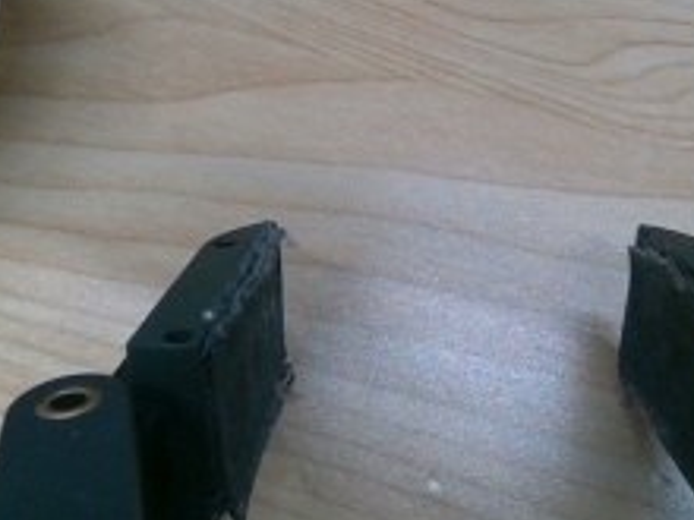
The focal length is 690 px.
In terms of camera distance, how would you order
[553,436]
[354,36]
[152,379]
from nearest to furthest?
[152,379] < [553,436] < [354,36]

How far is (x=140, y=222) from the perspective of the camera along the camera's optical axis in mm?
123

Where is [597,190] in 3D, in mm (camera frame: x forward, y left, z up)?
(120, -45, 13)

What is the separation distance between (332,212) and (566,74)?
0.06 meters

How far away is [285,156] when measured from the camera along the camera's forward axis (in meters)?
0.13

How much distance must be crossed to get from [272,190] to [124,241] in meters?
0.03

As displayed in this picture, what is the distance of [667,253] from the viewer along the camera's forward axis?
0.265 feet

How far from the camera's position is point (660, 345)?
0.08 metres

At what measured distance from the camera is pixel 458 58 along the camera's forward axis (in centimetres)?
13.7

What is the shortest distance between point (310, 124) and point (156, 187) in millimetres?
31

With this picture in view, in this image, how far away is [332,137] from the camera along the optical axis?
129 mm

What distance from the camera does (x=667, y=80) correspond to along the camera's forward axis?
0.432 feet

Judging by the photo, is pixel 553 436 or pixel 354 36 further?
pixel 354 36

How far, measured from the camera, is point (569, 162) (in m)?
0.12

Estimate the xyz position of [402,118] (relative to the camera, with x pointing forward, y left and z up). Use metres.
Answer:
(0.131, -0.011, 0.027)

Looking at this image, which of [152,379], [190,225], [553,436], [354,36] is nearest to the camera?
[152,379]

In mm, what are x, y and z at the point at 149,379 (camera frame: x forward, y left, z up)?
(66, 18, -11)

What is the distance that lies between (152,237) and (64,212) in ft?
0.06

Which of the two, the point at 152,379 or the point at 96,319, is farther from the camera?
the point at 96,319

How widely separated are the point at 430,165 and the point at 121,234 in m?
0.06

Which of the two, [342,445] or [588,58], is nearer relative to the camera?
[342,445]

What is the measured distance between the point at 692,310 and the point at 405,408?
46 mm

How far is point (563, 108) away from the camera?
0.13 metres
